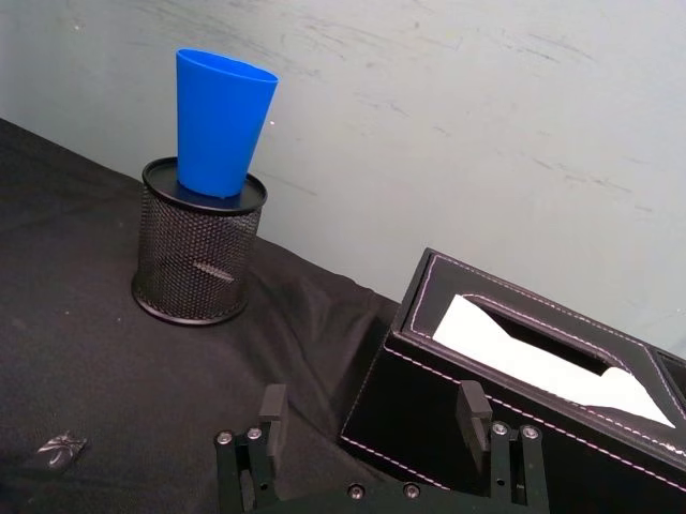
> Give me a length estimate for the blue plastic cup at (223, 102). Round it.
9 cm
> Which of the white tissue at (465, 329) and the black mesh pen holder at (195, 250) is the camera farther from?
the black mesh pen holder
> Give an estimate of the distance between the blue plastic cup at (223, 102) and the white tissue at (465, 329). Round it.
19 cm
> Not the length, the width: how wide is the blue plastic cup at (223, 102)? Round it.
5 cm
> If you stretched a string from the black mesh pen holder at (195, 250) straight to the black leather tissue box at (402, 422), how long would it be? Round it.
17 cm
